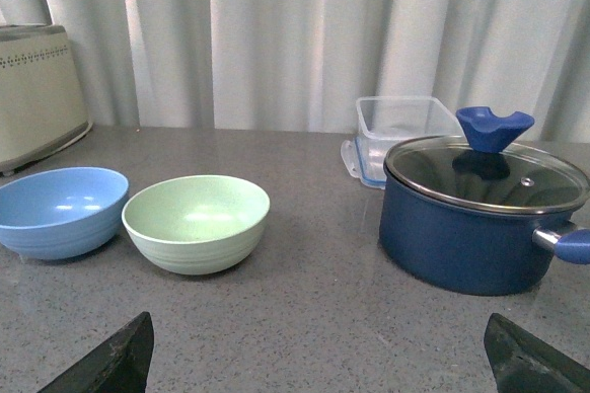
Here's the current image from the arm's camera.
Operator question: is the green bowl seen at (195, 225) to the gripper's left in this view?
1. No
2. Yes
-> 2.
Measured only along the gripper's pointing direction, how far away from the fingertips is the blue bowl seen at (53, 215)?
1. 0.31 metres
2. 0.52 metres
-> 1.
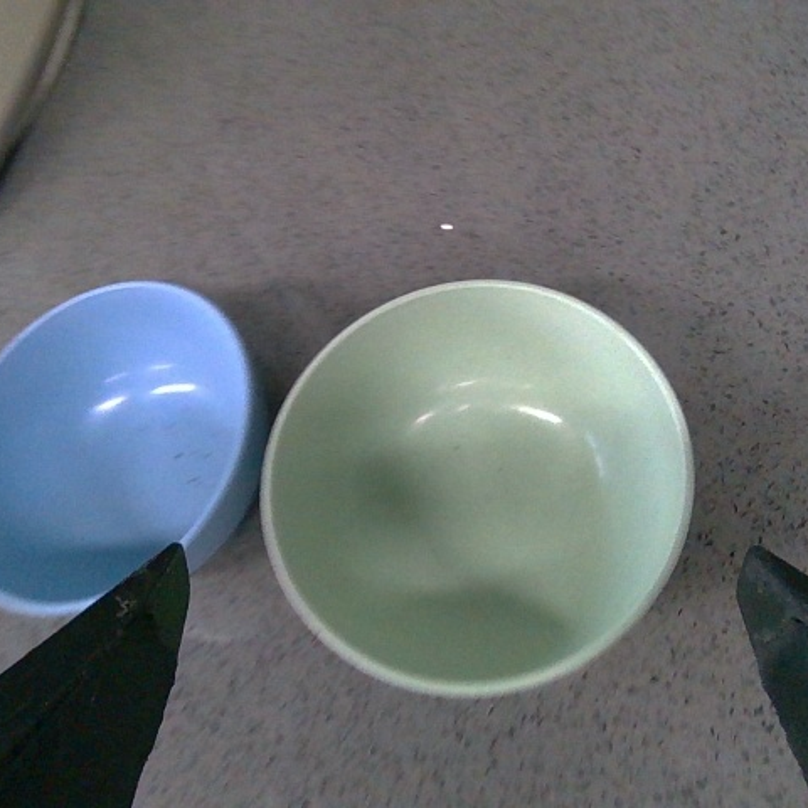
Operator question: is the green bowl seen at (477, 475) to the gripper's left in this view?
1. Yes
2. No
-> 2.
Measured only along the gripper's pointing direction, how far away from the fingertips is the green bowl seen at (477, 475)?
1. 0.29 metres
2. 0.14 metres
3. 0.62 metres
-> 2.
